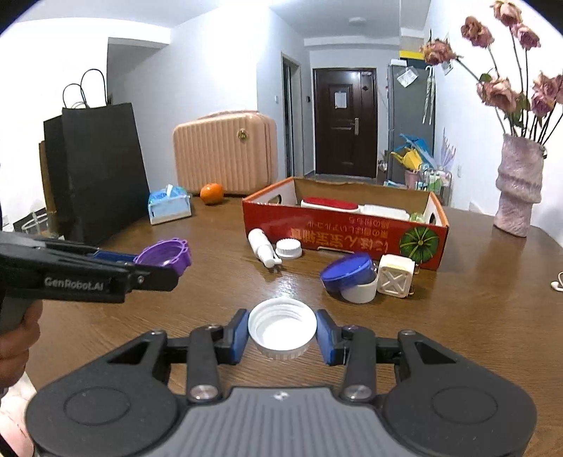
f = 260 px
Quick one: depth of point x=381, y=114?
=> Approx. 13.1ft.
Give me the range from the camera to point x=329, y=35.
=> Approx. 10.9ft.
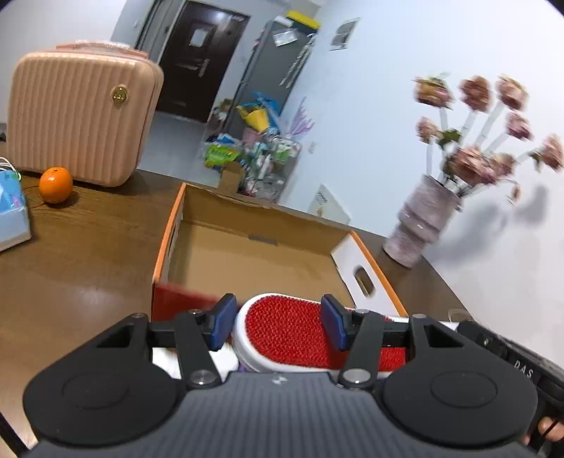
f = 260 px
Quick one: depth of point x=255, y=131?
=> Approx. 8.2ft.
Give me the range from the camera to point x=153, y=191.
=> Approx. 1.5ft.
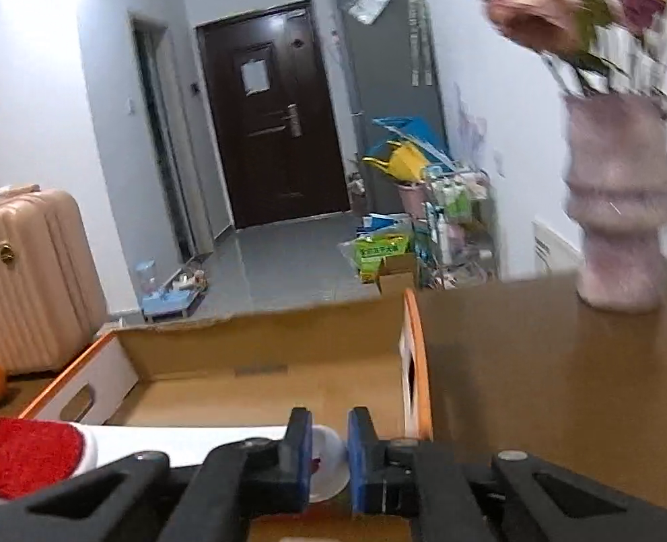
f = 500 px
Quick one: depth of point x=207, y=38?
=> Approx. 14.6ft.
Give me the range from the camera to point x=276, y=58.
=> Approx. 14.8ft.
